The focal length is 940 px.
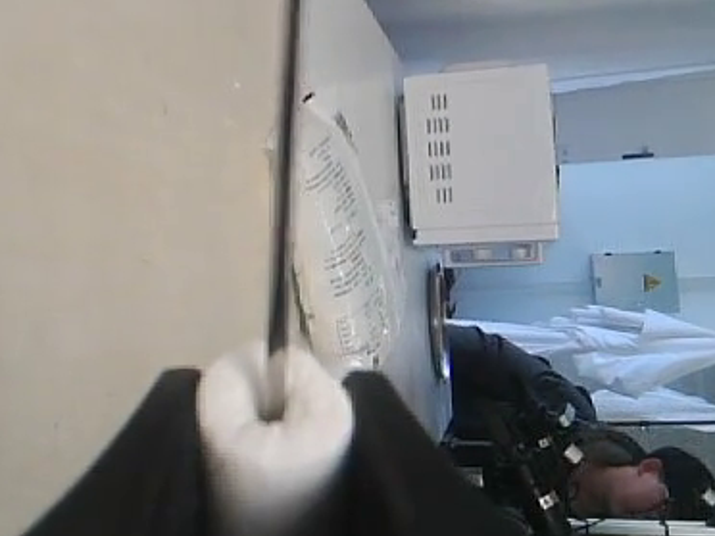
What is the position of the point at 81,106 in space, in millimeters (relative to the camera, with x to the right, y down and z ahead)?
(-136, -79, 454)

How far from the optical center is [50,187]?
0.418 m

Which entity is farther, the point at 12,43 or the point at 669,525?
the point at 669,525

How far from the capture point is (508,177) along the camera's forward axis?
157.2 centimetres

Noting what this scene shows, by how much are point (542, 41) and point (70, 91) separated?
176.0cm

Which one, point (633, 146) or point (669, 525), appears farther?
point (633, 146)

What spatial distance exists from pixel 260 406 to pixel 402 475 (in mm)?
20

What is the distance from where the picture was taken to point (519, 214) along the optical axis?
61.73 inches

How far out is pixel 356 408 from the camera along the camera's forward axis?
0.106 metres

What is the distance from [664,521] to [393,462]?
1817 mm

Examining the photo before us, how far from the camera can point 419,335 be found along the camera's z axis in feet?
5.657

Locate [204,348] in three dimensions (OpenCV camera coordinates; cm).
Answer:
(-9.8, 5.2, 60.9)

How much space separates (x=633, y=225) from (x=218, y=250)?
4.663 meters

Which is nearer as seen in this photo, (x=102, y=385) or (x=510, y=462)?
(x=102, y=385)

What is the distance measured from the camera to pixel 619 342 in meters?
3.689

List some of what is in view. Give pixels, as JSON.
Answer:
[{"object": "skewer", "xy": [285, 110]}]

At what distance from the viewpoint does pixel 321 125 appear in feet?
2.766

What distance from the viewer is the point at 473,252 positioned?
71.08 inches
